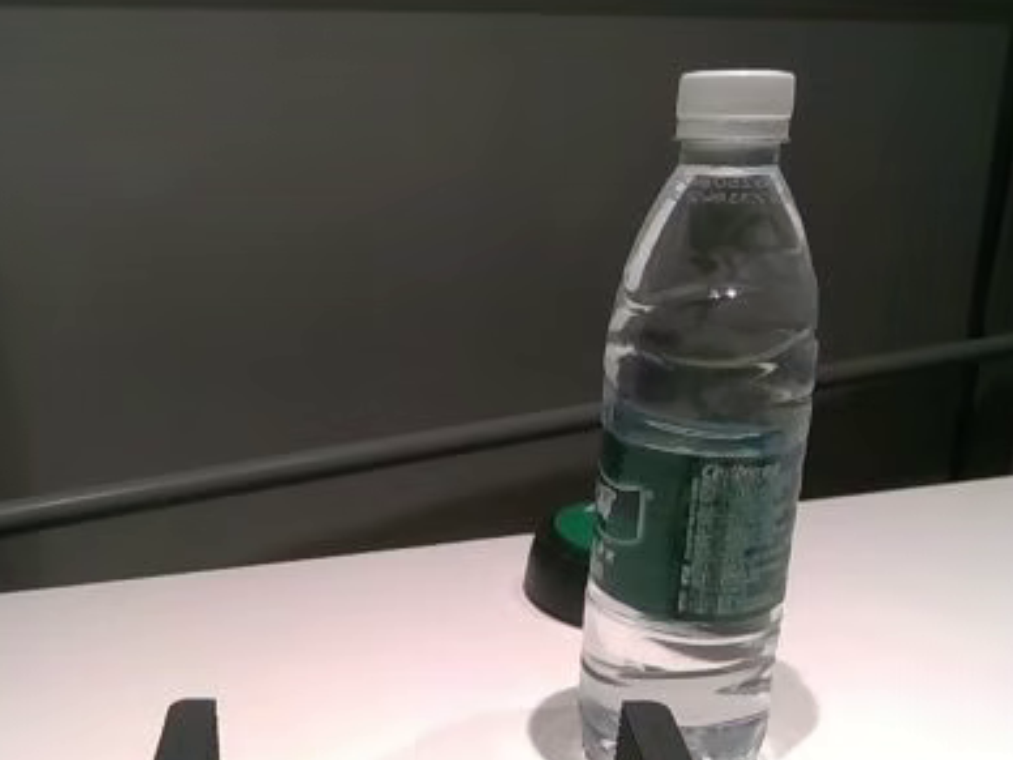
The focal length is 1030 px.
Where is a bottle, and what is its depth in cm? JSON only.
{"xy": [714, 348], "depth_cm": 27.6}
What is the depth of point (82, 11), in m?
0.778
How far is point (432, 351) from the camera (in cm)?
99.4
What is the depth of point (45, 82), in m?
0.783
